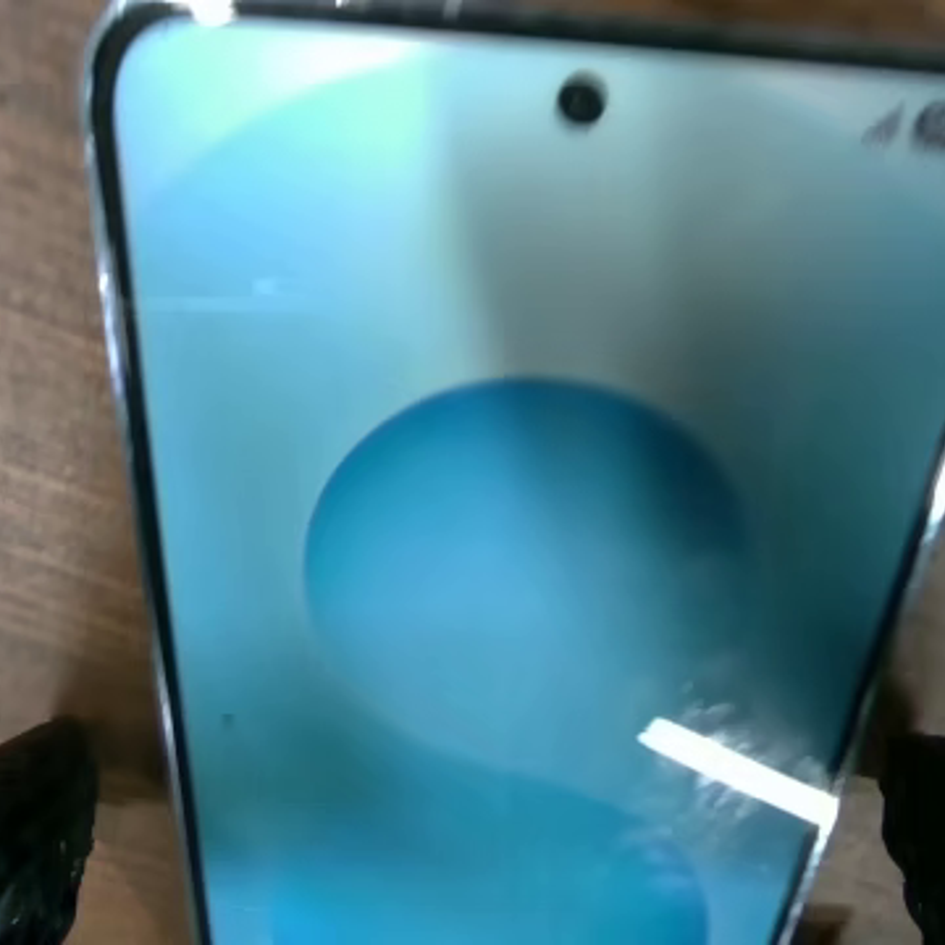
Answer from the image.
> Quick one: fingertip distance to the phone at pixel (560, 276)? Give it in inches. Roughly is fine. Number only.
2
